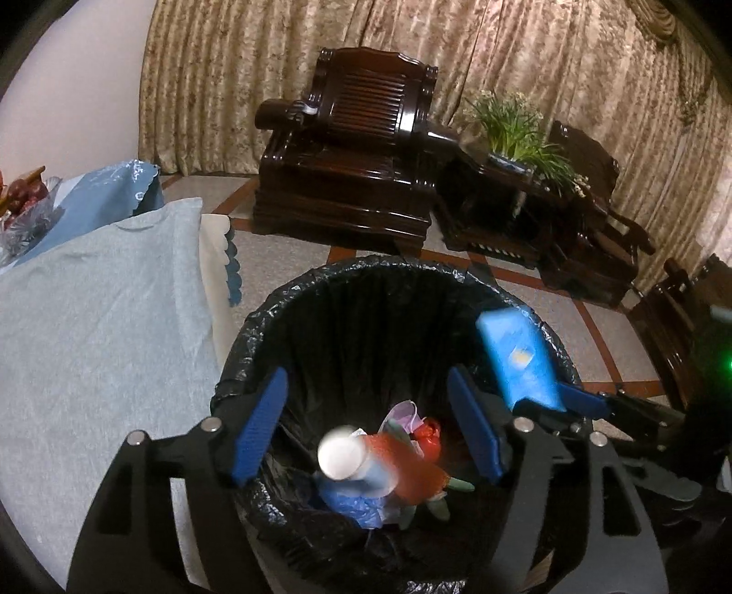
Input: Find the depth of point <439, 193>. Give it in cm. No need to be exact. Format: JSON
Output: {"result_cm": 164}
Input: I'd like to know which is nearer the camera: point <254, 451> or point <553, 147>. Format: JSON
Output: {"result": "point <254, 451>"}
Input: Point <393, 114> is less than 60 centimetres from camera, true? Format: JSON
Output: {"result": false}
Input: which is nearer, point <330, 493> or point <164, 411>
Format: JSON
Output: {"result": "point <164, 411>"}
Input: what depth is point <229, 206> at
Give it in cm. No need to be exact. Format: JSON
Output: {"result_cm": 142}
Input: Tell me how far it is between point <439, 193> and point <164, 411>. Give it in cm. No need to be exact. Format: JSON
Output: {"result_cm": 177}
